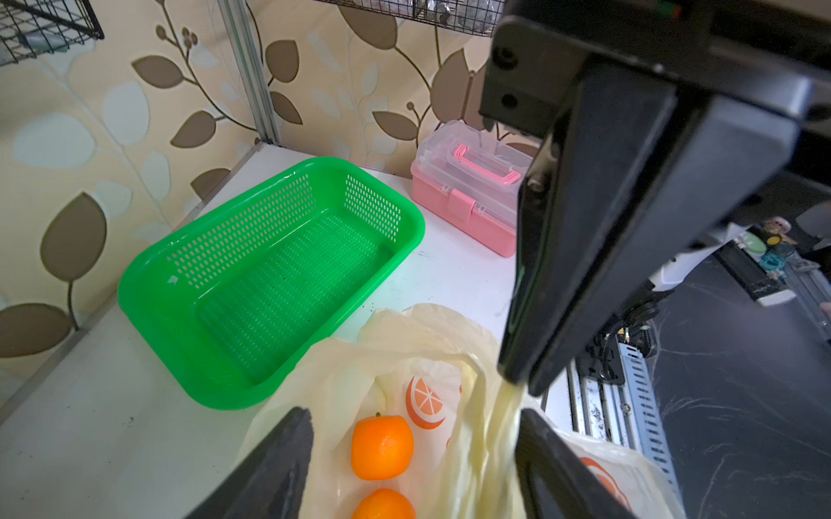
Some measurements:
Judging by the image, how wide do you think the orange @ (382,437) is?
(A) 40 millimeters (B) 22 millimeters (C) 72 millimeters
(C)
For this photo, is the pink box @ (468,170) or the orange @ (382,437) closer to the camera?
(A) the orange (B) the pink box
(A)
